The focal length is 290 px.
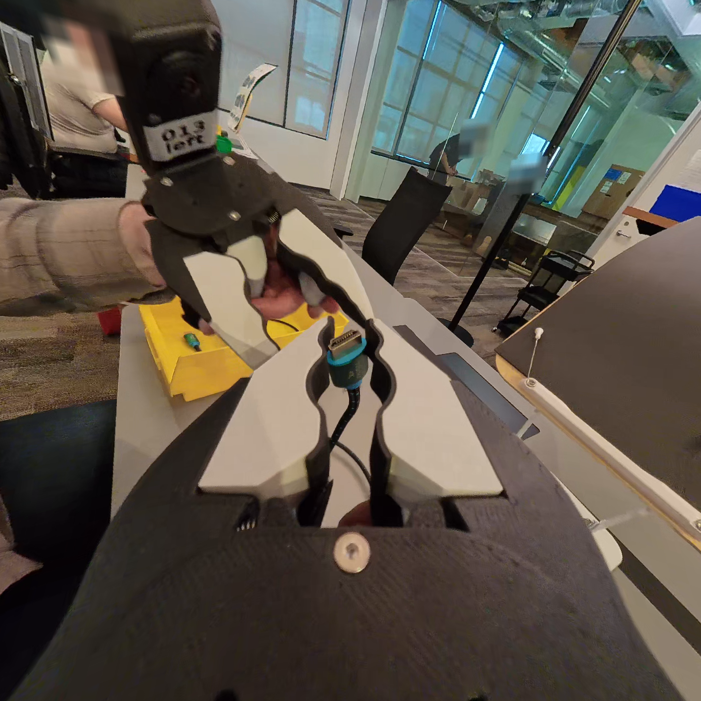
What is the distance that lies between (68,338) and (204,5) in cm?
174.2

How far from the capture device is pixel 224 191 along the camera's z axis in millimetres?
180

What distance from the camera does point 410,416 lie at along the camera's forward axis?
81 millimetres

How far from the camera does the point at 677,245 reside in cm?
43.3

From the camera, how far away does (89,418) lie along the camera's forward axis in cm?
41.9

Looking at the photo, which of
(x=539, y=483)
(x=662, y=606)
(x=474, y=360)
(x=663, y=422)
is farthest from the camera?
(x=474, y=360)

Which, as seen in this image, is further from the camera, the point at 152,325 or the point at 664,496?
the point at 152,325

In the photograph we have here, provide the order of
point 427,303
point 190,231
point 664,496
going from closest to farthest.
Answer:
point 190,231, point 664,496, point 427,303

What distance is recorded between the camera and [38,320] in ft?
4.524

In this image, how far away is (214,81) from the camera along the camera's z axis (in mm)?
137

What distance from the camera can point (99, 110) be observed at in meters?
1.429

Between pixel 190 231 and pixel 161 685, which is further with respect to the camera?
pixel 190 231

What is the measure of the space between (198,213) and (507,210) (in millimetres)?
4676

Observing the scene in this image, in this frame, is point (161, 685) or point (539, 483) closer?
point (161, 685)

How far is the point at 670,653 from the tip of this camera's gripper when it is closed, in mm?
558

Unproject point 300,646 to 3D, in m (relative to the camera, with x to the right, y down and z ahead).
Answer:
(-0.007, 0.040, 0.040)

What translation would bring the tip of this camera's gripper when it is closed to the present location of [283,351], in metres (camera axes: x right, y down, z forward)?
(-0.025, 0.015, -0.045)

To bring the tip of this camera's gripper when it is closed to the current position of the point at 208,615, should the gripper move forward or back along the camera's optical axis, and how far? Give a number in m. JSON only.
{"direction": "back", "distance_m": 0.110}

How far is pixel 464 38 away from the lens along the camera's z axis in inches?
173.44

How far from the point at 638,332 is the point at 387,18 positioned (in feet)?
18.472

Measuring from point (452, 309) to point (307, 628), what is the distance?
2852mm

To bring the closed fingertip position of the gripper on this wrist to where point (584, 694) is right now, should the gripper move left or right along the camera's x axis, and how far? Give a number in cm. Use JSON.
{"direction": "right", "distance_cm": 2.9}

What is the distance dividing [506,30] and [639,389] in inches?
248.01

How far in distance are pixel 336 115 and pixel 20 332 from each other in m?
5.014

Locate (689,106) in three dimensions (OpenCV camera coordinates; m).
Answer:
(3.263, -2.353, 2.831)

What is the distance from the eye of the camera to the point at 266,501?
6.2 cm

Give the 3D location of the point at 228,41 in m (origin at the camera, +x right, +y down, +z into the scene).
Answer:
(-1.498, -3.795, 3.607)
